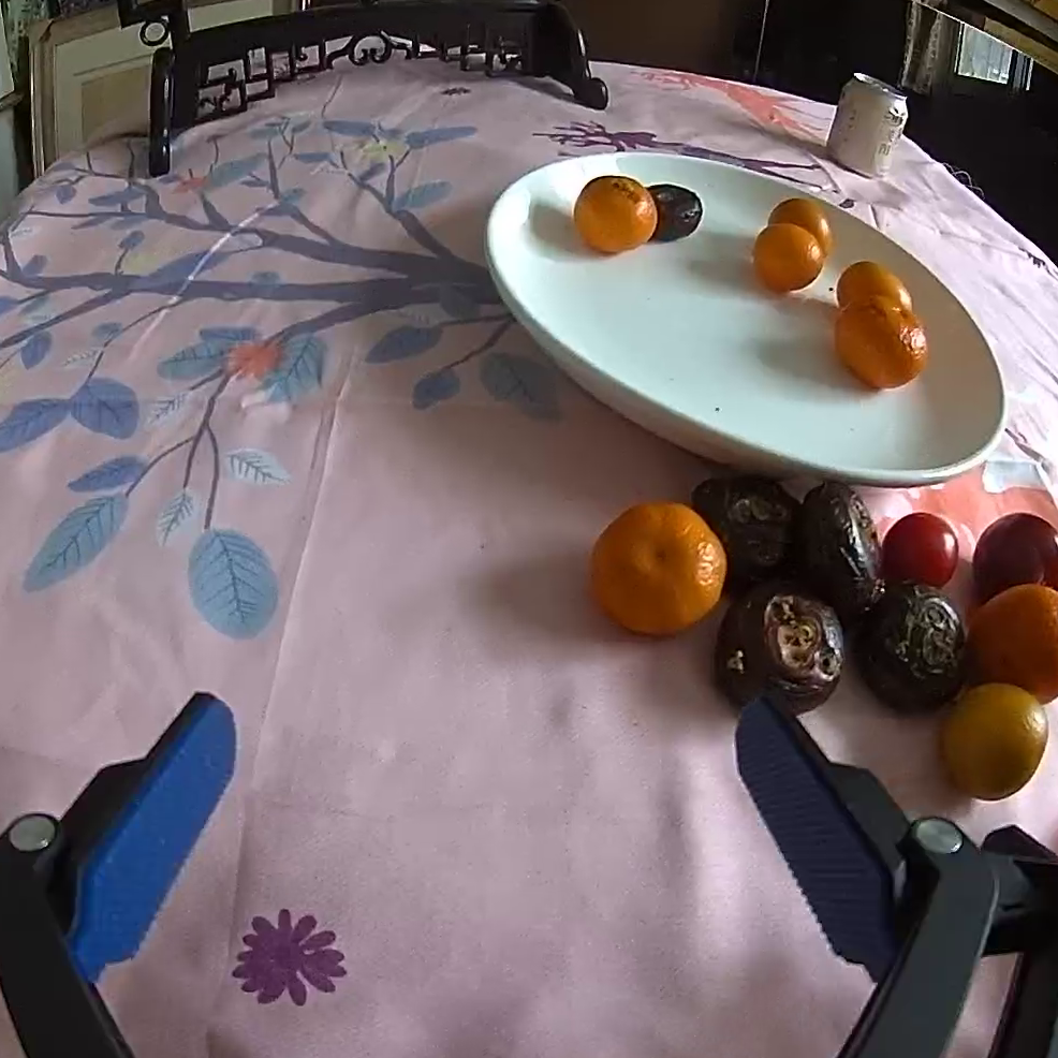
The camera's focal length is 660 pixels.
Would the tangerine at pixel (658,566) make it through a 6 centimeters-wide passage?
1: No 2: Yes
2
Which of the two, the tangerine at pixel (658,566) or the round white ceramic plate at pixel (671,334), is further from the camera?
1: the tangerine 2: the round white ceramic plate
2
